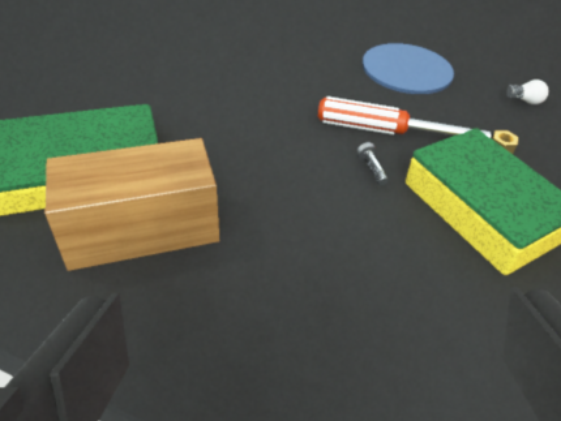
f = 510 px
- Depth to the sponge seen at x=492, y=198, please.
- 331 millimetres.
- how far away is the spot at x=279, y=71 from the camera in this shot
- 492 millimetres.
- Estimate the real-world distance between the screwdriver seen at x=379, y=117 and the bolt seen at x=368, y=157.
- 47 millimetres.
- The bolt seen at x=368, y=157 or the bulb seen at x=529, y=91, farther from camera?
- The bulb.
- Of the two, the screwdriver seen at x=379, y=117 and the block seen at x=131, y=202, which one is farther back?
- The screwdriver.
